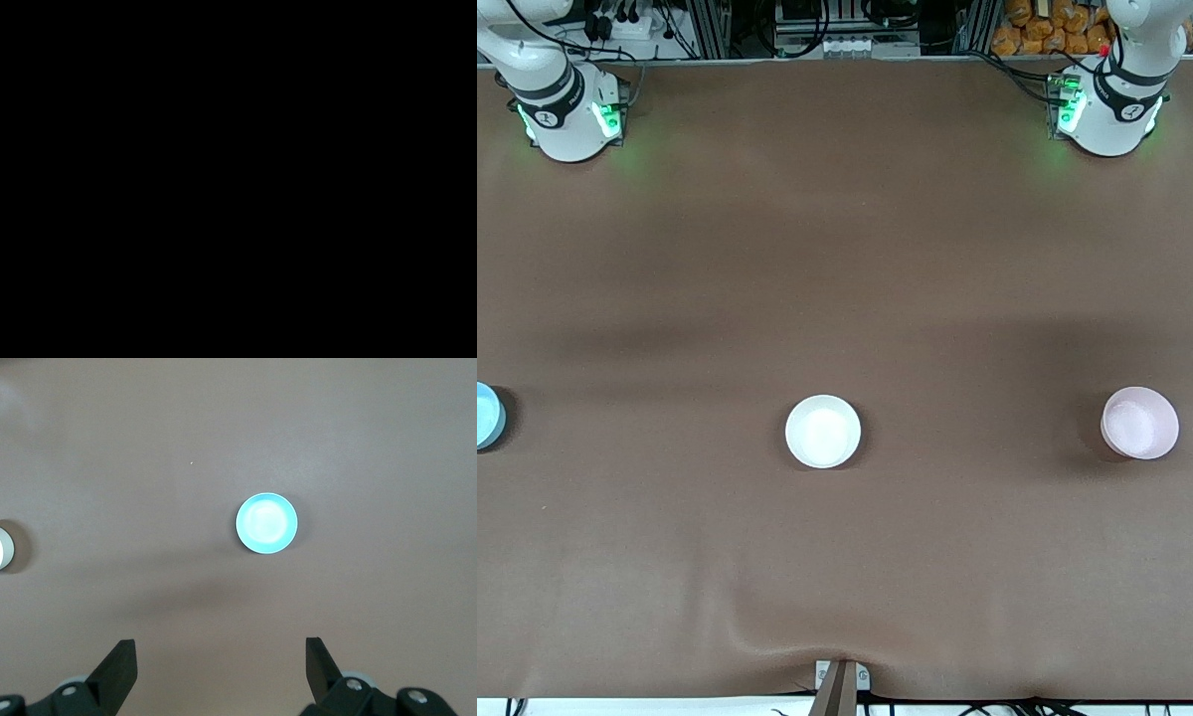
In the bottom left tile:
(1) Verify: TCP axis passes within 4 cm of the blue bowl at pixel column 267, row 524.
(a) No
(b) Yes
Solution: a
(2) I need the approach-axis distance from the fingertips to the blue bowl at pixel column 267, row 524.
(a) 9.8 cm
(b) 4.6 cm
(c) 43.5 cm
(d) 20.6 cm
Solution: c
